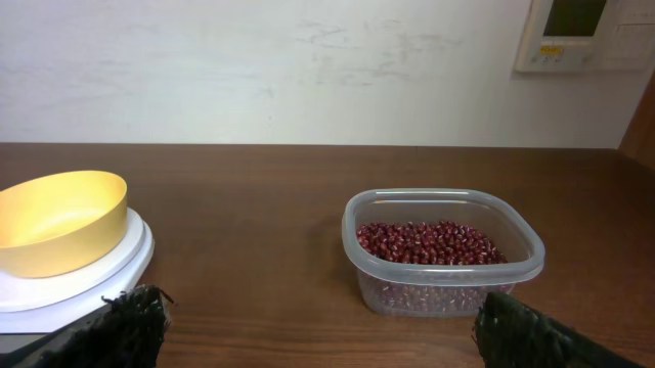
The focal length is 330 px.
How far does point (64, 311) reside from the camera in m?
0.266

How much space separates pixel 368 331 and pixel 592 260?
0.270 metres

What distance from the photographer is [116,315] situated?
0.242ft

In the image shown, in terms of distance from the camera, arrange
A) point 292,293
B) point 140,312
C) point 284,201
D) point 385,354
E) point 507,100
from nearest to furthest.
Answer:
point 140,312, point 385,354, point 292,293, point 284,201, point 507,100

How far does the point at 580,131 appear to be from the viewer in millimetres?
617

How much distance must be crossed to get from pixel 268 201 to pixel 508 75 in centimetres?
45.8

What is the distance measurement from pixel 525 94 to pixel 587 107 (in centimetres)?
12.3

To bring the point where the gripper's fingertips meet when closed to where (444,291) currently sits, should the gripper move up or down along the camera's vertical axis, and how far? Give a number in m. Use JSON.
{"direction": "down", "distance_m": 0.051}

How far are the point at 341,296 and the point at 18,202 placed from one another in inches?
12.57

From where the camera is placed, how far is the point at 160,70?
56.0 cm

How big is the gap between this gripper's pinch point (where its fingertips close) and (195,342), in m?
0.224

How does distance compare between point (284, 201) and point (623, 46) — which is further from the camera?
point (623, 46)

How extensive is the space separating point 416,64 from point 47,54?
2.015 ft

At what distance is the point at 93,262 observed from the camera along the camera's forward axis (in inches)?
11.32

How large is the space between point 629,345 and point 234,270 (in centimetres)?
35.3

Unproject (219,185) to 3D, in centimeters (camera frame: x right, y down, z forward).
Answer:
(-15.5, 0.3, 49.1)

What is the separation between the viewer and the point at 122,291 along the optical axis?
0.291 metres

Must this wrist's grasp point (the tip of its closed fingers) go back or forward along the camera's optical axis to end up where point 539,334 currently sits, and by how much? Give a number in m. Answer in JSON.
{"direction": "back", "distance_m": 0.025}

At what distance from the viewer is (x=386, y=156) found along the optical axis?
585 mm

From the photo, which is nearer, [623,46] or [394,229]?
[394,229]

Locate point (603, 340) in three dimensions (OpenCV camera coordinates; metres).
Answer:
(0.232, 0.131, 0.275)

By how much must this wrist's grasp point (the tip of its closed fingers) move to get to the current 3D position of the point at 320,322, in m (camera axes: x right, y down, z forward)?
(-0.003, 0.086, 0.192)

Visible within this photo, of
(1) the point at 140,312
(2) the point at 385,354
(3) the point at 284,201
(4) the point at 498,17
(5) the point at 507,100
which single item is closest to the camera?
(1) the point at 140,312

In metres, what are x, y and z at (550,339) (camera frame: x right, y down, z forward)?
(0.046, 0.032, 0.067)

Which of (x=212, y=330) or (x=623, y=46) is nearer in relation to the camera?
(x=212, y=330)

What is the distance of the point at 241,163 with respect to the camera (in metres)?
0.557

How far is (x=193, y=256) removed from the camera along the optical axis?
35.8cm
